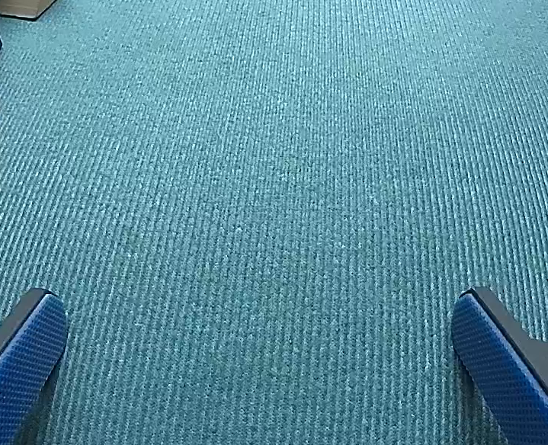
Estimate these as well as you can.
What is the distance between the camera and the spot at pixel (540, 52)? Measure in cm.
17.1 centimeters
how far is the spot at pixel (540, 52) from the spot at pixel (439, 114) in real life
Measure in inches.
2.9 inches
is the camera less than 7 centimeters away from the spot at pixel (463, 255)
nope
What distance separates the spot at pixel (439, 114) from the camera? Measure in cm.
15.1 centimeters
